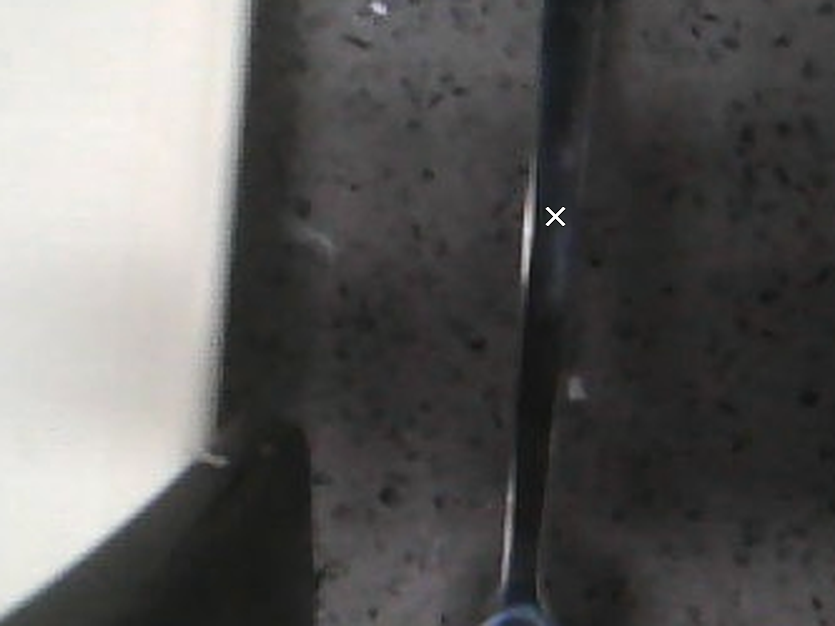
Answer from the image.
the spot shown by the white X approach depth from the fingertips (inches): 1.8
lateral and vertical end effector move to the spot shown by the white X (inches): left by 0.3; up by 0.4
